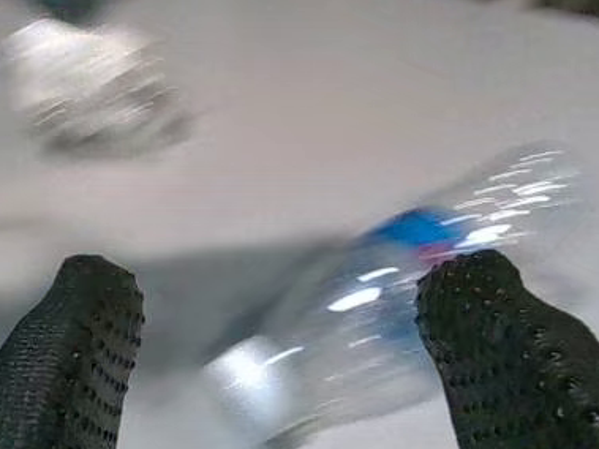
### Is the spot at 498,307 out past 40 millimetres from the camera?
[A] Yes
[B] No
[A] Yes

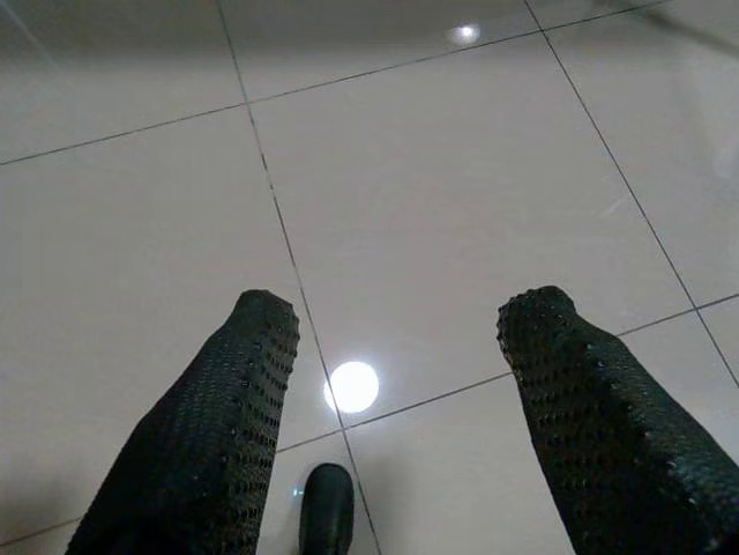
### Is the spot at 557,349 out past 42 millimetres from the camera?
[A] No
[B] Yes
[B] Yes

